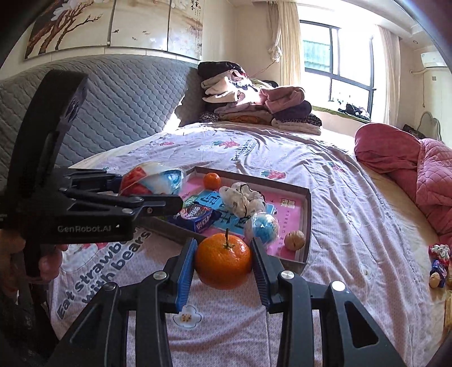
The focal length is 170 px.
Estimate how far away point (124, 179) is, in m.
0.142
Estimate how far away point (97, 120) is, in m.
0.616
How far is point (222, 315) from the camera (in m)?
0.165
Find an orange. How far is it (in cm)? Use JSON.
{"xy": [223, 258], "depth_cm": 9.6}
